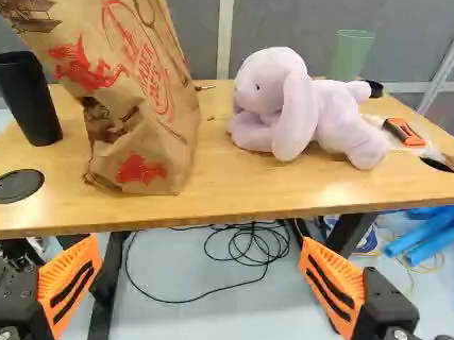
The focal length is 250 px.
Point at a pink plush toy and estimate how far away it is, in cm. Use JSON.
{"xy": [286, 109], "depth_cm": 41.4}
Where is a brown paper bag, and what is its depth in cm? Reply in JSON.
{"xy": [95, 44], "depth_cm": 26.8}
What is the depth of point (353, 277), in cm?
13.6
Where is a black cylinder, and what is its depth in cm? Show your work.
Location: (16, 70)
Endpoints: (9, 106), (47, 86)
Span in pixels = sqrt((47 - 9)^2 + (106 - 86)^2) = 43 px
Physical span ≈ 8.0 cm
Distance = focal length * physical span / span in pixels = 250 * 8.0 / 43 = 46.5 cm
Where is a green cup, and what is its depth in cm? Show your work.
Location: (354, 43)
Endpoints: (335, 52), (364, 58)
Span in pixels = sqrt((364 - 335)^2 + (58 - 52)^2) = 30 px
Physical span ≈ 7.7 cm
Distance = focal length * physical span / span in pixels = 250 * 7.7 / 30 = 64.2 cm
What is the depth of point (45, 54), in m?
0.256
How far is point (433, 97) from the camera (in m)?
1.062
